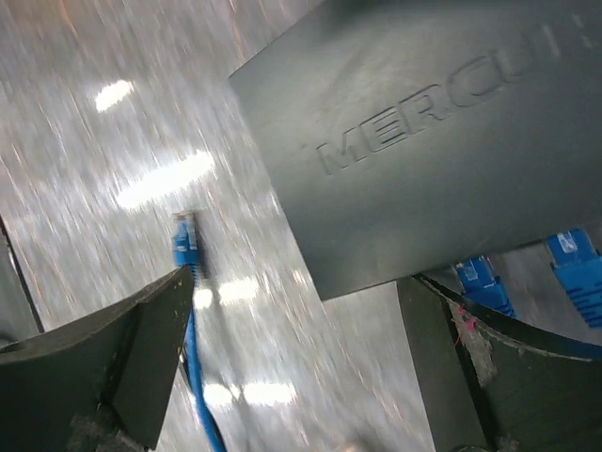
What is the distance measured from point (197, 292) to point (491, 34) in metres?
0.193

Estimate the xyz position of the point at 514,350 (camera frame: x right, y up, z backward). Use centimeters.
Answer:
(4.2, -2.4, -7.1)

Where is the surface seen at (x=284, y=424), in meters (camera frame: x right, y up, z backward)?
(-0.008, -0.115, -0.213)

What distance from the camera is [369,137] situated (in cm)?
12.5

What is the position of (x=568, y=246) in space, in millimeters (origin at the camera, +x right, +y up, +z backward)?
(81, -6, -110)

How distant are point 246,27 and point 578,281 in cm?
16.6

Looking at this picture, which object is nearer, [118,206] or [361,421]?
[361,421]

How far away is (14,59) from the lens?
26.6 cm

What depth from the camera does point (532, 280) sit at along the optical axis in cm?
13.6

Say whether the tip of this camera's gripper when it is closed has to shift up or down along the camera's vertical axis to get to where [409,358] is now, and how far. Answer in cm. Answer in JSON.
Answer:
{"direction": "down", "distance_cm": 3.9}

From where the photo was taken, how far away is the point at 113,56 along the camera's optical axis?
0.217m

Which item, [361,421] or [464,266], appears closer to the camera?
[464,266]

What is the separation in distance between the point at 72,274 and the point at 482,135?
0.301 meters

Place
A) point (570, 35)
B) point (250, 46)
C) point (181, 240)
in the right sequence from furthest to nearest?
1. point (181, 240)
2. point (250, 46)
3. point (570, 35)

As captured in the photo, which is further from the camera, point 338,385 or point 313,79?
point 338,385

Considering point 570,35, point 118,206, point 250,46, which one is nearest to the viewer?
point 570,35

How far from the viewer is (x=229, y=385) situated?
0.228 metres

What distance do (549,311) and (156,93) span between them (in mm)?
216

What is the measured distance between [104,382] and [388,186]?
0.099m

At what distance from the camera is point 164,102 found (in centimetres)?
20.5

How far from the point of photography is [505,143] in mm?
107

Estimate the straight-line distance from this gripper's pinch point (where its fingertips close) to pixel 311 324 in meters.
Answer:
0.050

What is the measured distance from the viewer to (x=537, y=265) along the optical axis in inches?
5.29

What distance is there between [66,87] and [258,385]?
231mm

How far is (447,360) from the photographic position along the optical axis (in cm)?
10.1

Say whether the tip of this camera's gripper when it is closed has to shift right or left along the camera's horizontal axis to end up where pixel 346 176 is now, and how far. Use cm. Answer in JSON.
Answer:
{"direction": "right", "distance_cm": 1.9}

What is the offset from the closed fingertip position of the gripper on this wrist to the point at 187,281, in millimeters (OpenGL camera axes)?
(-42, 0, 5)
